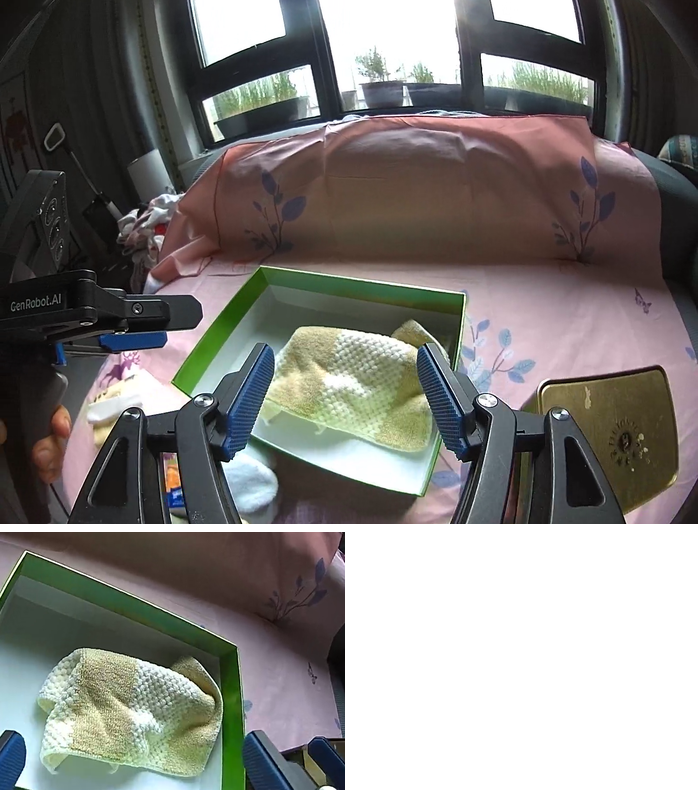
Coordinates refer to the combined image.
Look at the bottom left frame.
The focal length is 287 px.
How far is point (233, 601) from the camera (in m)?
0.530
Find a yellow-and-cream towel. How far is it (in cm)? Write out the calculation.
Pixel: (132, 712)
Endpoints: (128, 766), (131, 657)
Apparent size = sqrt((131 - 128)**2 + (766 - 657)**2) = 109 px
Real size ~ 10.8 cm
Depth = focal length * real size / apparent size = 287 * 10.8 / 109 = 28.4 cm
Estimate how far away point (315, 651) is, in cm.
67.0
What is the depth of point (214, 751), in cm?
31.2
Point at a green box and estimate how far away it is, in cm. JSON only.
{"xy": [232, 723], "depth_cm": 30.8}
